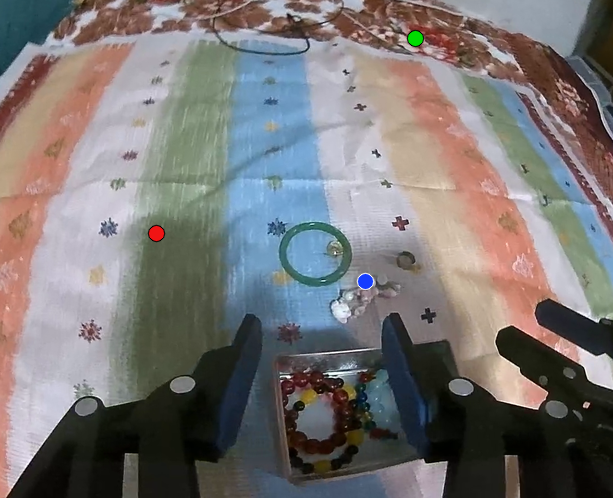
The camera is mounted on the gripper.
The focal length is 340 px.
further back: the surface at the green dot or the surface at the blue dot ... The surface at the green dot.
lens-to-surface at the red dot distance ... 13 inches.
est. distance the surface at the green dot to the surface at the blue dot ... 28 inches.
